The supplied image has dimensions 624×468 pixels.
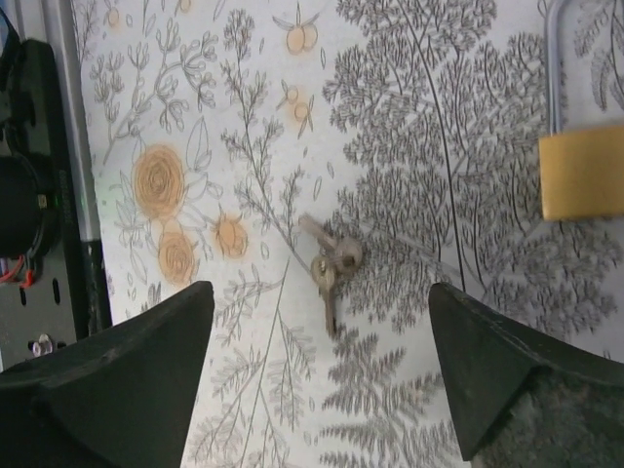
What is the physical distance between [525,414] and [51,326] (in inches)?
11.06

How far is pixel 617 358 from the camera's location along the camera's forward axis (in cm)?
12.8

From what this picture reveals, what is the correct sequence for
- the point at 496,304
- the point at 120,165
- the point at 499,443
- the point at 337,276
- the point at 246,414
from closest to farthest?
the point at 499,443 < the point at 496,304 < the point at 337,276 < the point at 246,414 < the point at 120,165

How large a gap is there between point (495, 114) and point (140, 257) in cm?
19.1

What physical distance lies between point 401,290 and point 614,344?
0.071 m

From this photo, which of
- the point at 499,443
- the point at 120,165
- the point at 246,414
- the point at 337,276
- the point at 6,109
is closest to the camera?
the point at 499,443

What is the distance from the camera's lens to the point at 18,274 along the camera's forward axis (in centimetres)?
27.8

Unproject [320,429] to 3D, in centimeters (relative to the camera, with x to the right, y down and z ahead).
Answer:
(0.4, 8.6, 18.5)

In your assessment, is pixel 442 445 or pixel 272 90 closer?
pixel 442 445

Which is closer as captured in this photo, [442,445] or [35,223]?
[442,445]

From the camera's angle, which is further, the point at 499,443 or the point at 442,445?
the point at 442,445

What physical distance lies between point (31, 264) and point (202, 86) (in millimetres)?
164

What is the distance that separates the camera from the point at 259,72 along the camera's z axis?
0.617 feet

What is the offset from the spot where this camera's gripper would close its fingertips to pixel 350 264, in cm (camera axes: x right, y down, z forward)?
(1.2, -0.8, 2.2)

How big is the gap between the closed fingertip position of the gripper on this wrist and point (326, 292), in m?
0.029

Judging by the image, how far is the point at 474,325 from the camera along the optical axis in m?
0.104

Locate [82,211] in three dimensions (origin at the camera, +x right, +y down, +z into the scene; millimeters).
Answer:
(-140, -14, 259)

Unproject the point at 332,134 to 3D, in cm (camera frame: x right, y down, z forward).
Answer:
(0.9, -4.1, 17.2)

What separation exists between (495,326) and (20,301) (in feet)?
0.999

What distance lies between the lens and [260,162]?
0.626ft

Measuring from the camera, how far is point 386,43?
0.159 meters

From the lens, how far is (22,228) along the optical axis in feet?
0.816

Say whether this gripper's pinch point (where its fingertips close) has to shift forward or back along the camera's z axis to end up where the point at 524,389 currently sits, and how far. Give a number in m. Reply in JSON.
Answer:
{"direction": "back", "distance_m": 0.071}

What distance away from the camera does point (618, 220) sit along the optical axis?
0.412ft

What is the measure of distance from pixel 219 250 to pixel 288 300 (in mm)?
45

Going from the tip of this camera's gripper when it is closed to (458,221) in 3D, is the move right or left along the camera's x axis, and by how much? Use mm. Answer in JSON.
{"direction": "right", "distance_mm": 49}

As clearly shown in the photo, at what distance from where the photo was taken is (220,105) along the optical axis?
7.89 inches
